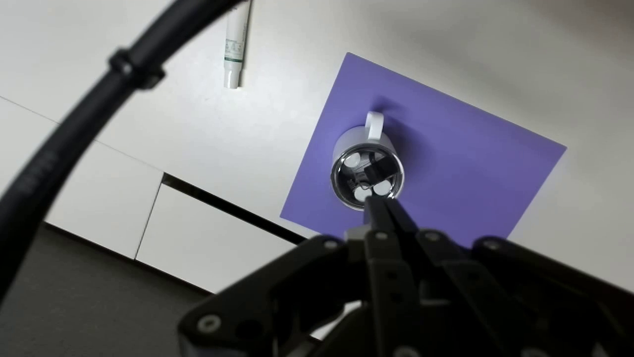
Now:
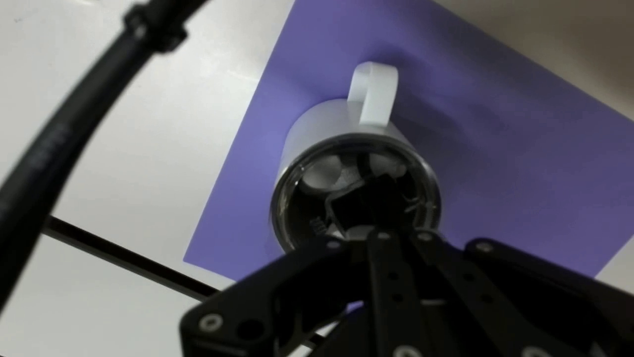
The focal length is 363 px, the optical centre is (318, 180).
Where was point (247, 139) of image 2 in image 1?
[314, 149]
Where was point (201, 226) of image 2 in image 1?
[289, 197]
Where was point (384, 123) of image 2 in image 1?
[378, 138]
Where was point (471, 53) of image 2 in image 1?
[427, 98]
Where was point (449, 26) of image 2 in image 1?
[414, 86]
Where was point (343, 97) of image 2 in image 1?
[363, 125]
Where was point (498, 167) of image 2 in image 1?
[451, 157]
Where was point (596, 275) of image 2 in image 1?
[522, 220]
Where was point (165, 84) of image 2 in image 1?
[272, 123]
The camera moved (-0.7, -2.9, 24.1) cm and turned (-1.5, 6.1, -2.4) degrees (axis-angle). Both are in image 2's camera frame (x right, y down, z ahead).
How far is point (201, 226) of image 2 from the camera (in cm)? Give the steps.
In image 1: (289, 197)
Lens distortion: small
With the camera's turn undone = (289, 197) rotated by (1.5, -6.1, 2.4) degrees = (249, 186)
Disparity in x = 249 - 201 = 48 px
Pixels from centre = 249 - 318 = -69 px
Depth = (focal length * move right - pixels from centre * move ahead) / disparity = (363 * (-0.7) - (-69) * 24.1) / 48 = (-254.1 - (-1662.9)) / 48 = 1408.8 / 48 = 29.3 cm
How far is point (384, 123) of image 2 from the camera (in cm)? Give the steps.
In image 1: (378, 138)
Lens distortion: small
With the camera's turn undone = (378, 138) rotated by (1.5, -6.1, 2.4) degrees = (341, 131)
Disparity in x = 341 - 384 = -43 px
Pixels from centre = 341 - 318 = 23 px
Depth = (focal length * move right - pixels from centre * move ahead) / disparity = (363 * (-0.7) - 23 * 24.1) / (-43) = (-254.1 - 554.3) / (-43) = -808.4 / (-43) = 18.8 cm
